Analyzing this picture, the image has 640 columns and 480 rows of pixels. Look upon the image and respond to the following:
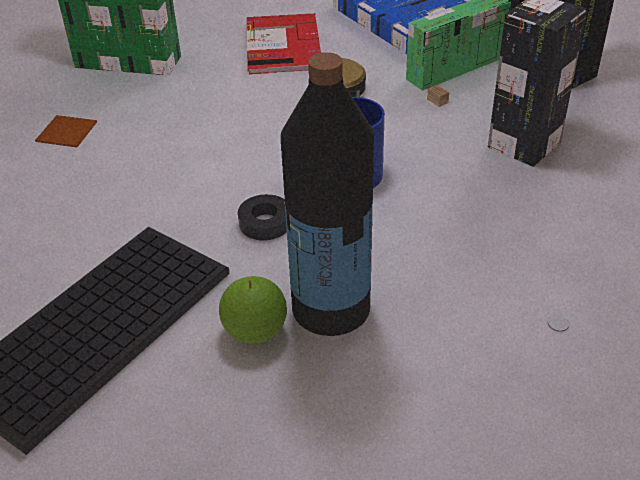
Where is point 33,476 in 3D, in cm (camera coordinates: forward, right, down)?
(78.8, -26.9, 22.2)

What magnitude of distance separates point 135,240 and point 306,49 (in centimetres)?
50.3

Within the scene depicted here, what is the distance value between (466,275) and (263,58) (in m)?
0.55

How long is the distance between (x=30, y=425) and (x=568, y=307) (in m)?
0.58

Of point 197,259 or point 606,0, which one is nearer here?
point 197,259

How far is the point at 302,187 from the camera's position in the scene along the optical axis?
78.1 cm

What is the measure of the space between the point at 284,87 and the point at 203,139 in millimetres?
174

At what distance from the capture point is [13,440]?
80.3 centimetres

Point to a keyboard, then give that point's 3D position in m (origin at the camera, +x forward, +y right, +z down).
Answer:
[96,332], at (0.902, -0.240, 0.099)

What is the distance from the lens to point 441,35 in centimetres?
122.6

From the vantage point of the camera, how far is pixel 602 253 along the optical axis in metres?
0.99

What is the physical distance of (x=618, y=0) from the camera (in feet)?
4.83

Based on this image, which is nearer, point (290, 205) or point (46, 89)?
point (290, 205)

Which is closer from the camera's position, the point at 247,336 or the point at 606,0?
the point at 247,336

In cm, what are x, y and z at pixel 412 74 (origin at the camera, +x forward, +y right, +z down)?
(127.3, 14.0, -25.1)

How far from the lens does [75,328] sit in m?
0.90

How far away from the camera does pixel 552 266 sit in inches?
38.59

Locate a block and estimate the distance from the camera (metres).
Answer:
[438,95], 1.225 metres

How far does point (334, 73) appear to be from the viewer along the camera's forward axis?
727 millimetres
